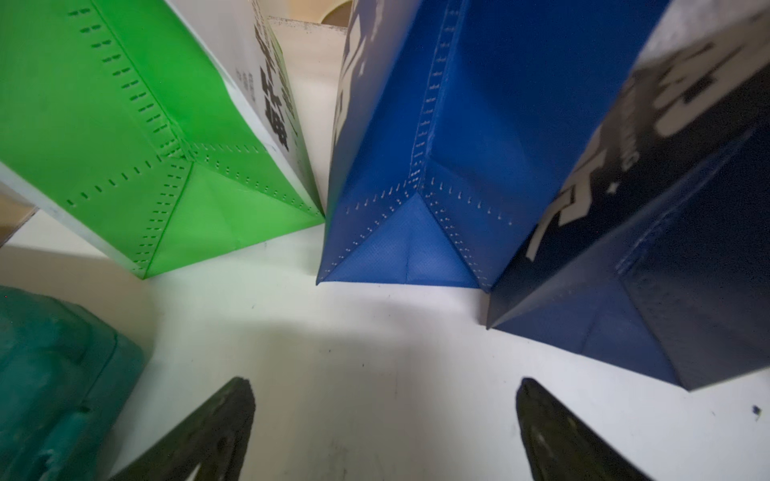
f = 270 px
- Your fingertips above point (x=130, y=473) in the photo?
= yes
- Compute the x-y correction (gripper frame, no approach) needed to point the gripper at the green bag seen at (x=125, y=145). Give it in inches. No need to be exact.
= left by 4; up by 3
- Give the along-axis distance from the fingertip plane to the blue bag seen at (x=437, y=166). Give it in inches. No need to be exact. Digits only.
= 2
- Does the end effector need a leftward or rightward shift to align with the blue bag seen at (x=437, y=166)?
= right
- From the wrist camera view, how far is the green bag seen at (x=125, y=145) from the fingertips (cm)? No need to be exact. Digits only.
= 14
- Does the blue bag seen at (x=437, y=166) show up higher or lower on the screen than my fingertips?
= higher
